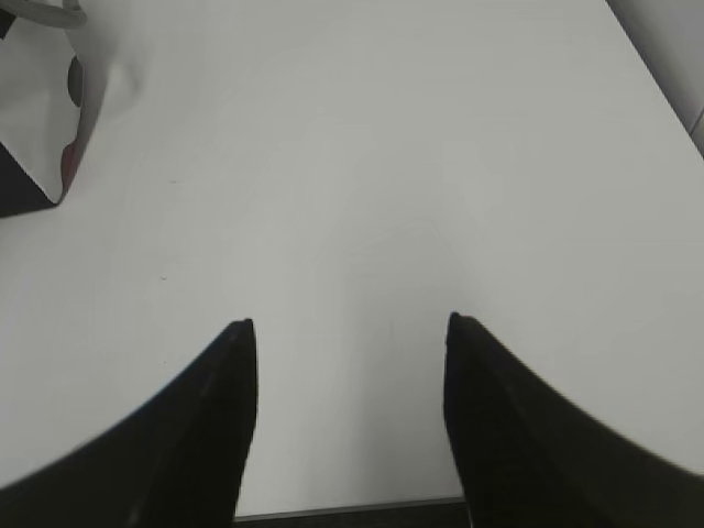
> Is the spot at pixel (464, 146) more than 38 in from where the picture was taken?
no
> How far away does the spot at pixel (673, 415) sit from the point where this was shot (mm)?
Approximately 321 mm.
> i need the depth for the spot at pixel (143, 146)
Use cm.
Depth: 49 cm.
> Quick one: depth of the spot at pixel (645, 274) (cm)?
38 cm from the camera.
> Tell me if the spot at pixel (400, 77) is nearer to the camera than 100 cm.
yes
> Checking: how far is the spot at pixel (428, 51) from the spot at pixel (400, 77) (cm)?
The distance is about 5 cm.
